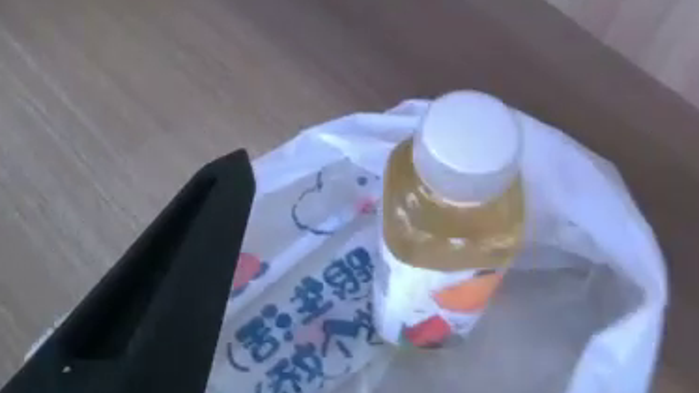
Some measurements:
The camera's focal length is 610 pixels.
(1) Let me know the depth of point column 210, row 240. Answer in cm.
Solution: 10.1 cm
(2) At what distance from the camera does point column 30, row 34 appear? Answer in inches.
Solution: 18.9 in
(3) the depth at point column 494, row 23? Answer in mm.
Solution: 481 mm
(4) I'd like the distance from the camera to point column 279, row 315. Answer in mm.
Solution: 362 mm
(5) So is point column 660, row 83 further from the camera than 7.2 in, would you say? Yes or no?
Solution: Yes
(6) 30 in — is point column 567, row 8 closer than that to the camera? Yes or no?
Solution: Yes
